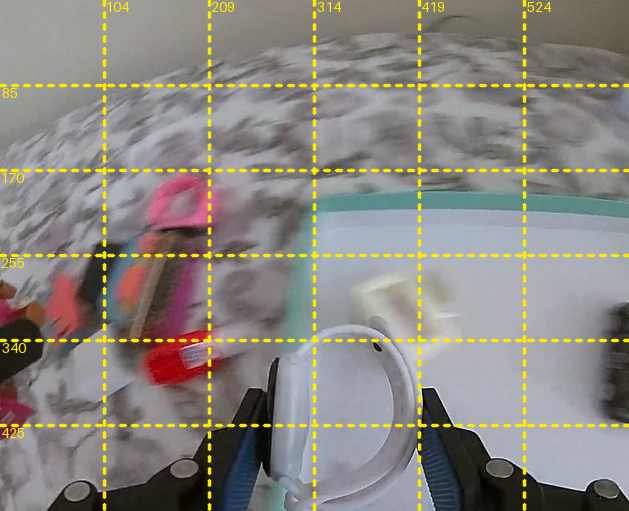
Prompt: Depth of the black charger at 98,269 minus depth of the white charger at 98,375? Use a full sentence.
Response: The distance from the camera to the black charger at 98,269 exceeds that to the white charger at 98,375 by 4.7 centimetres.

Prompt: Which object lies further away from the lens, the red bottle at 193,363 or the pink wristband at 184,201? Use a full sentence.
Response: Of the pair the red bottle at 193,363 and the pink wristband at 184,201, the one farther out is the pink wristband.

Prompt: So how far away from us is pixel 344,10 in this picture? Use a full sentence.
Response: From where the picture was taken, pixel 344,10 is about 41.2 centimetres away.

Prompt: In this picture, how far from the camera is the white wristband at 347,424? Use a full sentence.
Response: The white wristband at 347,424 appears at a camera distance of 19.0 centimetres.

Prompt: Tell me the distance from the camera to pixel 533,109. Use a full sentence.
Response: From where the picture was taken, pixel 533,109 is about 28.9 centimetres away.

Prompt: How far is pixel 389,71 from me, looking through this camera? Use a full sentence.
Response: Relative to the camera, pixel 389,71 sits at a depth of 35.4 centimetres.

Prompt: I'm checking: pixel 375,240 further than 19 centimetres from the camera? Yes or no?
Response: Yes.

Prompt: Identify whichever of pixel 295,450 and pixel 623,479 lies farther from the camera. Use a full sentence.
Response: Of pixel 295,450 and pixel 623,479, the more distant from the viewpoint is pixel 623,479.

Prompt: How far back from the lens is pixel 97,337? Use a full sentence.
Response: By my estimate, pixel 97,337 is 23.2 centimetres from the camera.

